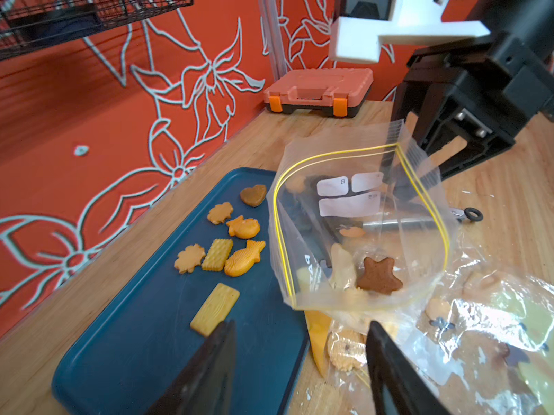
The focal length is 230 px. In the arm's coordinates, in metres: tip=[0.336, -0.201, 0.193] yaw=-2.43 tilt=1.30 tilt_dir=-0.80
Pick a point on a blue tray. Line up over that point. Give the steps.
Blue tray: at (123, 362)
Going straight down, the gripper lands at: (338, 408)
Offset right in the image ≈ -0.239 m
Offset up in the image ≈ 0.042 m
Image right, in the arm's axes = (cos(yaw), sin(yaw)) = (cos(-2.43), sin(-2.43)) = (-0.757, -0.653)
Image up, in the arm's axes = (-sin(yaw), cos(yaw)) = (0.653, -0.757)
Move = offset right · image right + offset up · image up = -0.239 · (-0.757, -0.653) + 0.042 · (0.653, -0.757) = (0.208, 0.124) m
Target = tip + move = (0.336, -0.201) + (0.208, 0.124) = (0.544, -0.077) m
Distance to move = √(0.208² + 0.124²) = 0.242 m
Lined up already (within 0.02 m)? 0.242 ≥ 0.02, so no
